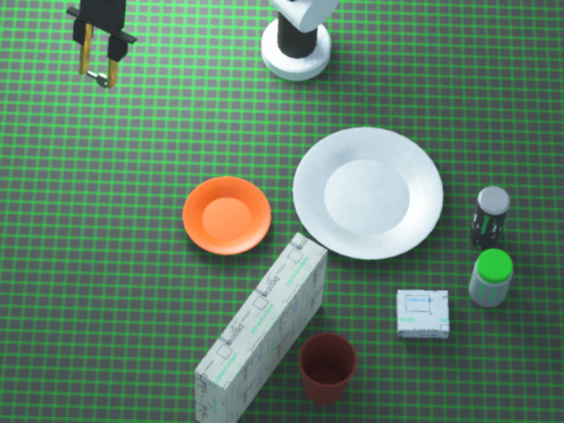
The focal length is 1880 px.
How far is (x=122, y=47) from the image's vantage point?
9.231 feet

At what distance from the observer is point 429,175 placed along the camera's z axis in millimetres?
3208

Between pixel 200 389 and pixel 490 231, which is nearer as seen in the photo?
pixel 200 389

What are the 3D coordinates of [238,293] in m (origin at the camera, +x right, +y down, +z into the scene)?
(-0.072, 0.135, 3.112)

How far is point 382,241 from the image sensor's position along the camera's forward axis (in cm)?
315.4

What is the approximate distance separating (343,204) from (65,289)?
489 millimetres

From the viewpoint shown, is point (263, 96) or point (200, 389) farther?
point (263, 96)

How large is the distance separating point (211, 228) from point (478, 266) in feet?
1.50

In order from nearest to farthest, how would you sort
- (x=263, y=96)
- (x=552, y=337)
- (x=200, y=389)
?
(x=200, y=389), (x=552, y=337), (x=263, y=96)

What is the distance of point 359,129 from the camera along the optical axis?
10.636 feet

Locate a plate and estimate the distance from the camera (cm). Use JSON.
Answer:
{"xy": [226, 215], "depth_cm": 317.5}

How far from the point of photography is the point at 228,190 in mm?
3191

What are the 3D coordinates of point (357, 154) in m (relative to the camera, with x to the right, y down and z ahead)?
(0.129, -0.098, 3.234)

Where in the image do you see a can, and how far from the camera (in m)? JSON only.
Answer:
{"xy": [489, 217], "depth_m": 3.058}

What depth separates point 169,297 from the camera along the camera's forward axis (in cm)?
310.5

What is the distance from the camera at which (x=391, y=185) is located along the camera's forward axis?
3.21 meters

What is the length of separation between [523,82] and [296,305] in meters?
0.67

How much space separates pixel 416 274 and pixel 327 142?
0.926ft

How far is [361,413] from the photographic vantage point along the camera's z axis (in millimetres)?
3019
